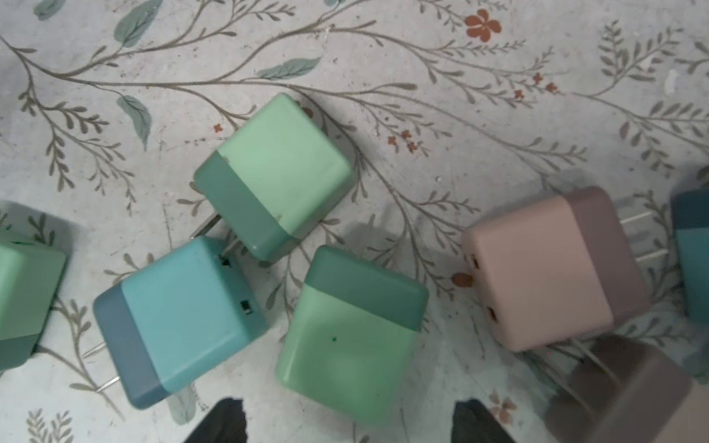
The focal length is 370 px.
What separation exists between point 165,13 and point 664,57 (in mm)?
217

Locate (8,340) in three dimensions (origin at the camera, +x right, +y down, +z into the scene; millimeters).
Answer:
(-132, 42, 143)

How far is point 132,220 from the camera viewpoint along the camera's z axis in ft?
0.527

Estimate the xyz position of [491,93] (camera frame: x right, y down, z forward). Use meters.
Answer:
(0.057, -0.050, 0.154)

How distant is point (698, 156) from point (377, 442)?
0.161m

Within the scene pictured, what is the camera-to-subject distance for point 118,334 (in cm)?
12.8

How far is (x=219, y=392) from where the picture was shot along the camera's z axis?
15.0cm

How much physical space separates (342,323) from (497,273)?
53mm

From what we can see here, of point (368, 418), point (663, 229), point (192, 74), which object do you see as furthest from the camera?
point (192, 74)

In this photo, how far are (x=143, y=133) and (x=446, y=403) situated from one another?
6.47 inches

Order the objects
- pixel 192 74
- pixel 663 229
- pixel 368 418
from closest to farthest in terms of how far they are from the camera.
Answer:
pixel 368 418, pixel 663 229, pixel 192 74

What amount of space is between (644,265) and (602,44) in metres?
0.085

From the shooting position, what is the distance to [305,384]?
123 mm

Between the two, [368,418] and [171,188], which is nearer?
[368,418]

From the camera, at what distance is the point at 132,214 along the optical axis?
16.1cm

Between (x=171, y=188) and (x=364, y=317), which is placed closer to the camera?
(x=364, y=317)

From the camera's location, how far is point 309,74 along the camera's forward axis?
16.1 centimetres

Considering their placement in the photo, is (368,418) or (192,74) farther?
(192,74)

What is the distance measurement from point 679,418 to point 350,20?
0.175 m

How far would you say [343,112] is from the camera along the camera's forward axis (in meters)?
0.158

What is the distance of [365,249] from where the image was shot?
0.152 m

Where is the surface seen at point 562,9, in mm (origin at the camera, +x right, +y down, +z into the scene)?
(88, -84, 155)

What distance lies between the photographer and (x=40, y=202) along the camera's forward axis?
6.50 inches
